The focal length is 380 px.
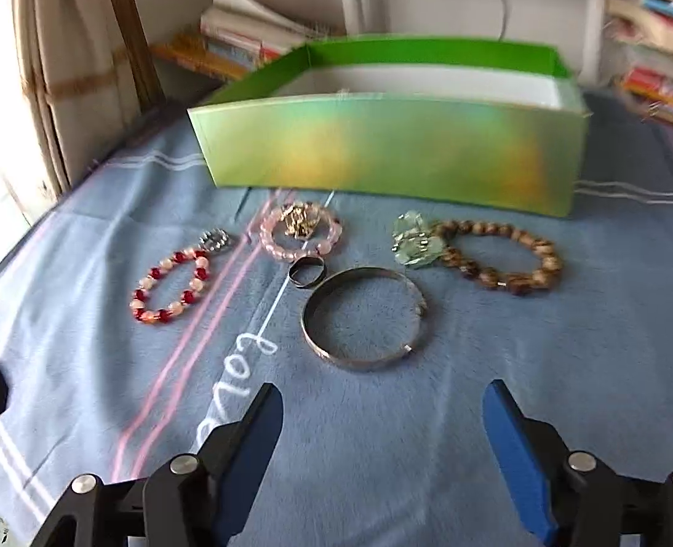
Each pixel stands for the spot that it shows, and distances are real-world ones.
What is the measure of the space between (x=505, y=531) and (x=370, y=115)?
21.9 centimetres

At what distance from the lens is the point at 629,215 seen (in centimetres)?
19.7

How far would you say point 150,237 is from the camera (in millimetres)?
279

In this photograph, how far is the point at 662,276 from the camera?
6.25 inches

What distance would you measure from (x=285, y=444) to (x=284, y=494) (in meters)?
0.022

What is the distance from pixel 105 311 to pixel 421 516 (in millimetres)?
228

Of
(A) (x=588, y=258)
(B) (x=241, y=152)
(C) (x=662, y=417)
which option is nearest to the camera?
(C) (x=662, y=417)

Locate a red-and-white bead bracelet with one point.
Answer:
[171,287]

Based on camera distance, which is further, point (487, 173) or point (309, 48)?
point (309, 48)

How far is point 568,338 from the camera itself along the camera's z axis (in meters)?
0.150

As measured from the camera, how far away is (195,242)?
25.9cm

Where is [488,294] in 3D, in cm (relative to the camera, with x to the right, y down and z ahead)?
(7.6, 1.0, 17.9)

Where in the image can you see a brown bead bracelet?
(505, 263)

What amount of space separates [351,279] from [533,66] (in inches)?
11.70

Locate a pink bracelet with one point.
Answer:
(302, 237)

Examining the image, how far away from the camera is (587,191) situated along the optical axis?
8.70 inches

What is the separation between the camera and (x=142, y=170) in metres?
0.377

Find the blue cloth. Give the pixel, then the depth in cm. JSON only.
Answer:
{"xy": [637, 384], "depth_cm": 12.4}

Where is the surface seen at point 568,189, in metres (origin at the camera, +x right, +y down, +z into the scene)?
(0.135, -0.052, 0.189)

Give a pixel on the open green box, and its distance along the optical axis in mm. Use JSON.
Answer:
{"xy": [391, 157], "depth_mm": 227}

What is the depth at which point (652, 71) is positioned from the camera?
9.22 inches

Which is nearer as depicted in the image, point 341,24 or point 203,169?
point 203,169

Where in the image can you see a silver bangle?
(365, 318)
